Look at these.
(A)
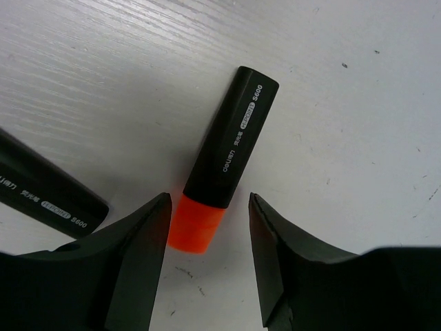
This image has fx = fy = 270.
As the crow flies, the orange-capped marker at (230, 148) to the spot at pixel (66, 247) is 9 cm.
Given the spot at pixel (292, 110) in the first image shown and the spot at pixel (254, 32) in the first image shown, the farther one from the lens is the spot at pixel (292, 110) in the first image shown.
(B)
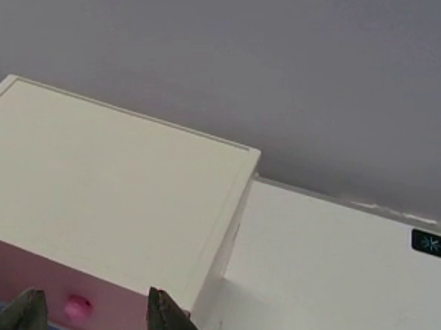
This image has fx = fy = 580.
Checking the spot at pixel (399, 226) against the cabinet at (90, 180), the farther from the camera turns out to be the spot at pixel (399, 226).
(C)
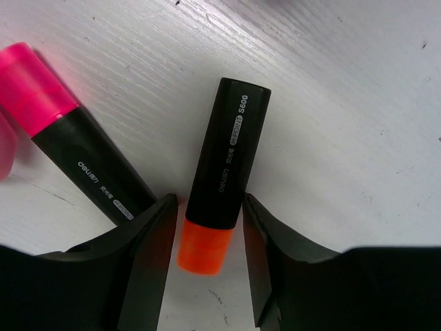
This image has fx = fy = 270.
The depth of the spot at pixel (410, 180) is 15 cm.
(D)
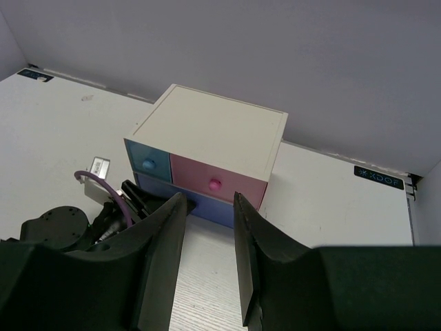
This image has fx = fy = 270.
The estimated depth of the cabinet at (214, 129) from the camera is 44 cm.
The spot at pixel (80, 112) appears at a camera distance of 69 cm.
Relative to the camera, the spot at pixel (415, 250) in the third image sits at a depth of 3 cm.
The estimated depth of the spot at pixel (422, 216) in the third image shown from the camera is 16 cm.
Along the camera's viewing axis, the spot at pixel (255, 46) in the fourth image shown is 57 cm out.
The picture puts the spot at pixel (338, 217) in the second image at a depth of 67 cm.
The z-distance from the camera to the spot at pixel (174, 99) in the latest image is 49 cm.
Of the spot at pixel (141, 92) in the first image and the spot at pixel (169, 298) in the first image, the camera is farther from the spot at pixel (169, 298) in the first image.
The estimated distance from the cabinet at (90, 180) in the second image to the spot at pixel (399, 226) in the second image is 40 cm.
